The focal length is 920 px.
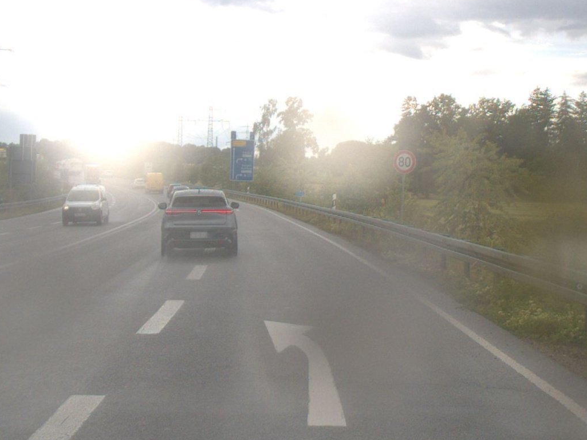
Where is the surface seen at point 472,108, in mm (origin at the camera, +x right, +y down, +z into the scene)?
(4655, -2752, 24006)

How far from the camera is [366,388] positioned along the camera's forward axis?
7.17 meters

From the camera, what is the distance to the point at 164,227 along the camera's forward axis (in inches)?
785

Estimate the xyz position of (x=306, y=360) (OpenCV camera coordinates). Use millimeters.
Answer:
(121, 1208, 8367)

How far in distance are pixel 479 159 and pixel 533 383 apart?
39469 millimetres

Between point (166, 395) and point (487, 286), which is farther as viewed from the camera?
point (487, 286)

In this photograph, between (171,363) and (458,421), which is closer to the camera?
(458,421)

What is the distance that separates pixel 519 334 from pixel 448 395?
3.18 metres

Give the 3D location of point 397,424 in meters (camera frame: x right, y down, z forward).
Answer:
(0.68, 1.27, 6.07)

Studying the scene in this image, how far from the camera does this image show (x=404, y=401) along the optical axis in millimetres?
6746

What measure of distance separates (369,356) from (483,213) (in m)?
35.8

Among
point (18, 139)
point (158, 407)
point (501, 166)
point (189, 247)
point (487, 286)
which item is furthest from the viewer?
point (18, 139)

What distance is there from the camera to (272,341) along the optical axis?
9.34m

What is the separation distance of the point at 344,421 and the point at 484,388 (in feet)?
4.87

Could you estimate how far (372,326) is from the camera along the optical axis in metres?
10.5

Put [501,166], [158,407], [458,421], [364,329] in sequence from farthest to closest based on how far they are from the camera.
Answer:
1. [501,166]
2. [364,329]
3. [158,407]
4. [458,421]

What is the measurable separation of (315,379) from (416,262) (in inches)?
466

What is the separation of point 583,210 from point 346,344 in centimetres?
2608

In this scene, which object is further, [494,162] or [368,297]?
[494,162]

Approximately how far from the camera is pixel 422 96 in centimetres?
2430

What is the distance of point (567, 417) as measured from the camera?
6286 millimetres

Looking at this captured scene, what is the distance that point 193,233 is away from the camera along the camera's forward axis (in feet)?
66.1

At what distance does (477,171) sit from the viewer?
4305 centimetres
